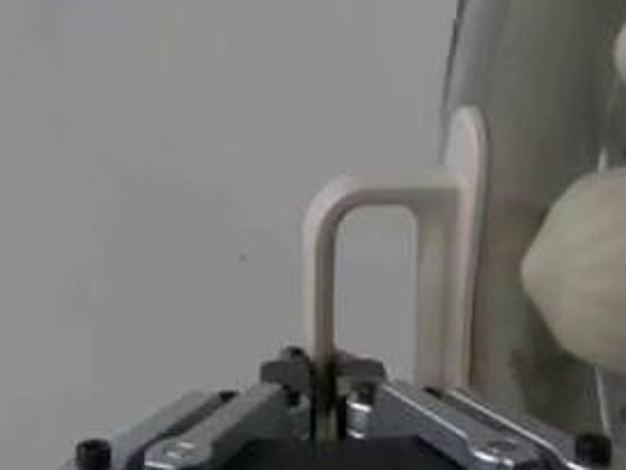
How far away does the spot at pixel (445, 24) sit from the point where this was shot (cm)? Digits only. 51.7
Distance of the spot at pixel (427, 108) relative to the spot at pixel (124, 218) (cm)? Digits only. 22.9
At what distance from the camera does the spot at pixel (427, 108) appear (cm)? Digits only. 53.0
Measure the straight-line distance from the spot at pixel (280, 310) to the spot at pixel (74, 248). Answer in cm. Digits only. 15.7
Guess how far the spot at pixel (280, 310) is from the lens. Answer in cm. Digits only. 56.1
How much distance separates the camera from the spot at pixel (76, 37) (cm)? Digits only. 50.4
Estimate depth: the spot at pixel (124, 218). Answer in cm. Digits only. 53.7
